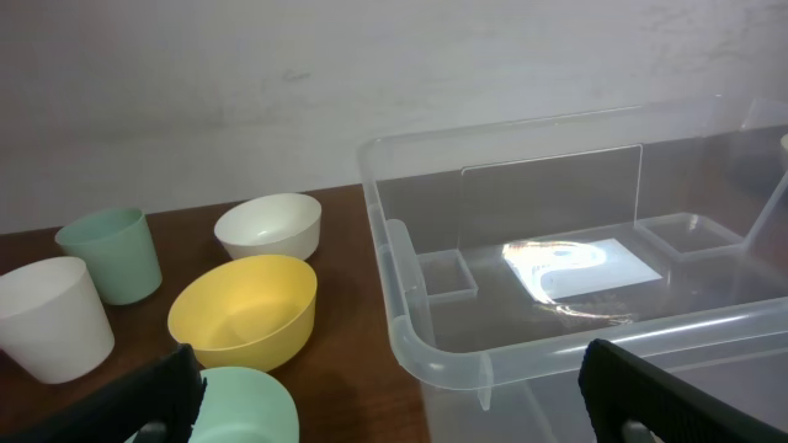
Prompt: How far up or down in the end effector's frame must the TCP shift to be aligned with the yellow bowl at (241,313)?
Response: down by 0.168 m

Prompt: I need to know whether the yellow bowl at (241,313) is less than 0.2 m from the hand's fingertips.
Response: no

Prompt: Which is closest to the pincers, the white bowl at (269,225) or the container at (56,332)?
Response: container

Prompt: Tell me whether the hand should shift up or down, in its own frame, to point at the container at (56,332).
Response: down

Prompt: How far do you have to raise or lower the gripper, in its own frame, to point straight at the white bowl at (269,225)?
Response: down by 0.151 m

